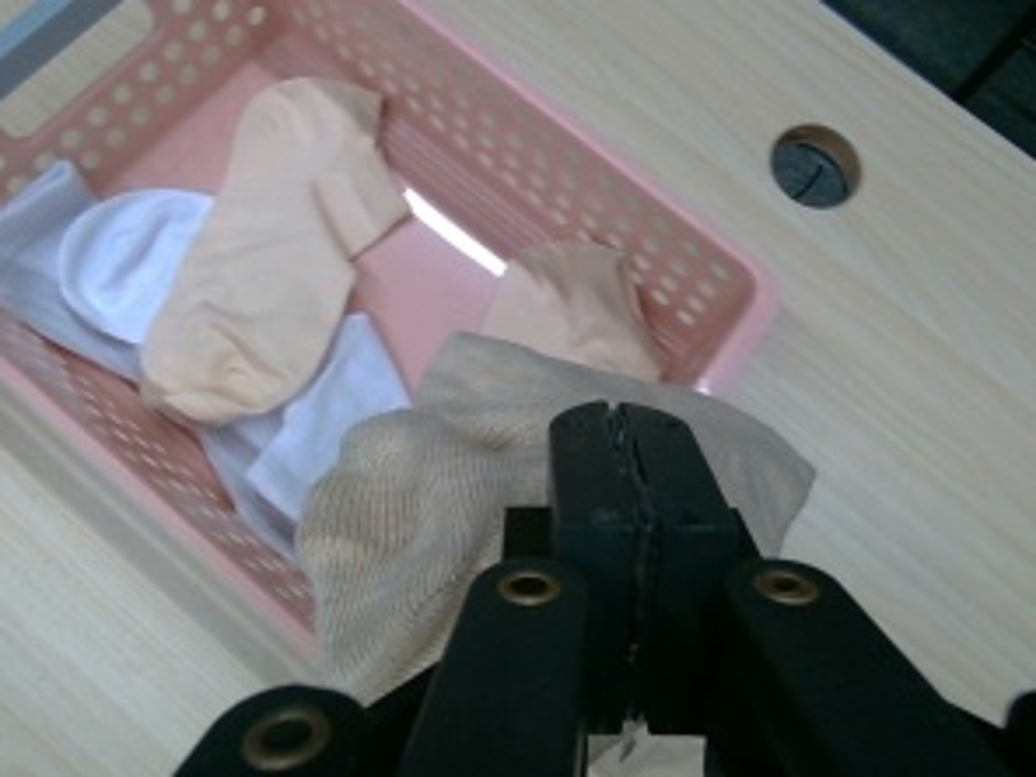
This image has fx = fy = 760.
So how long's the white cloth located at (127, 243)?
About 7.0 centimetres.
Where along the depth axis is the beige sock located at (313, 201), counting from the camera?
It's about 36.0 centimetres away.
